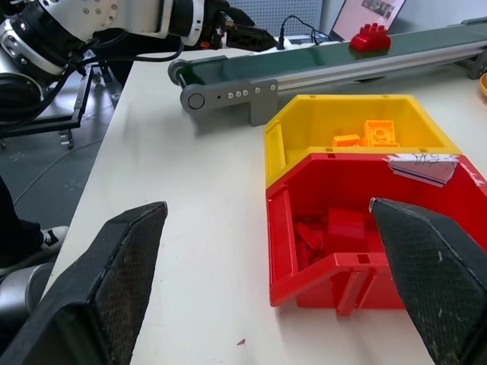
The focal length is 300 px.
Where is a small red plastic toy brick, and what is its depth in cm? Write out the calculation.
Position in the image: (369, 37)
Edges: (351, 39), (388, 36)
Size in the image = √((388 − 351)² + (39 − 36)²) = 37 px
Real size ≈ 6.2 cm
Distance from the camera = focal length × real size ÷ size in the image = 300 × 6.2 ÷ 37 = 50.3 cm
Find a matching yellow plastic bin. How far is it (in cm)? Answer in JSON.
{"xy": [293, 125], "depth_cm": 36.9}
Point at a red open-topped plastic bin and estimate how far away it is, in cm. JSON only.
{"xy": [303, 258], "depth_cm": 25.6}
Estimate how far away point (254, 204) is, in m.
0.317
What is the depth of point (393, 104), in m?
0.356
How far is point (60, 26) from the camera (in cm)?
31.1
